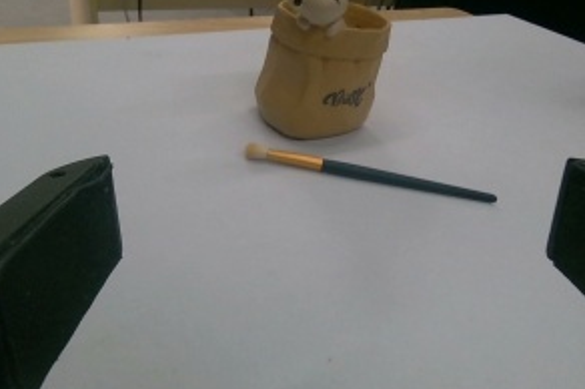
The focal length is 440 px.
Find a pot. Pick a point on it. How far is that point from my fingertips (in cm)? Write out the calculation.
Where the fingertips would meet: pixel (326, 174), depth: about 11.2 cm
Pot: pixel (321, 73), depth: about 27.0 cm
Forward = object depth - fingertip depth = 27.0 - 11.2 = 15.8 cm
Right of the fingertips: about 1.1 cm
Down from the fingertips: about -6.0 cm
Total distance = sqrt(forward^2 + right^2 + down^2) = sqrt(15.8^2 + 1.1^2 + (-6.0)^2) = 16.9 cm
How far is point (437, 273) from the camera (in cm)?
21.3
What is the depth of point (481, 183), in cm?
28.6
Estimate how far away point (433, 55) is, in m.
0.487
